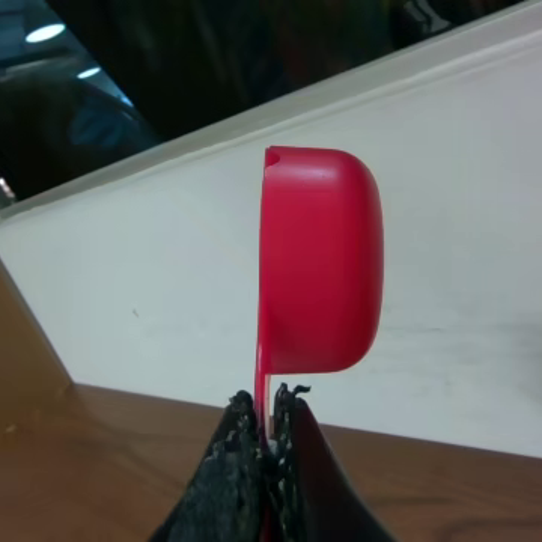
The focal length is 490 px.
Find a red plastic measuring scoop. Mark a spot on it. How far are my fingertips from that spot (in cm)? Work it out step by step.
Where the fingertips would meet: pixel (253, 447), depth ≈ 9.5 cm
Red plastic measuring scoop: pixel (321, 228), depth ≈ 9.5 cm
Ahead = object depth - fingertip depth = 9.5 - 9.5 = 0.0 cm
Right of the fingertips ≈ 1.3 cm
Down from the fingertips ≈ -4.3 cm
Distance = sqrt(ahead^2 + right^2 + down^2) = sqrt(0.0^2 + 1.3^2 + (-4.3)^2) = 4.5 cm
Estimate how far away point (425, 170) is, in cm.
39.2
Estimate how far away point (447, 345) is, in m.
0.449
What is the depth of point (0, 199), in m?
0.940
